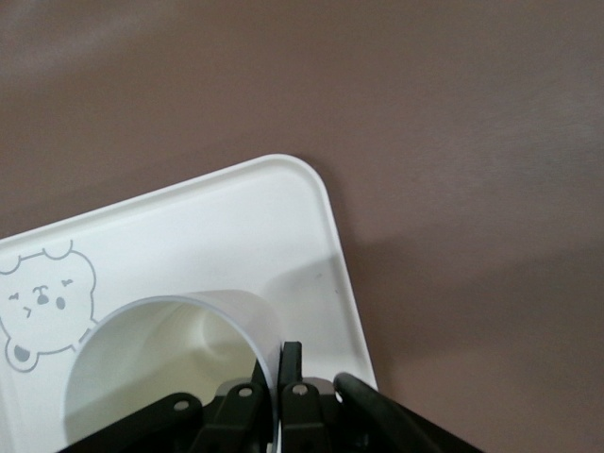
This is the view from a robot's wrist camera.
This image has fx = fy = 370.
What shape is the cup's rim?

The cup's rim is round.

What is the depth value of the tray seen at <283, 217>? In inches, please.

9.2 inches

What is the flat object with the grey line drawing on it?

A white tray

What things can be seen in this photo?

A white cup and a white tray with a cartoon bear on it sit on a brown surface, with a black gripper at the bottom edge.

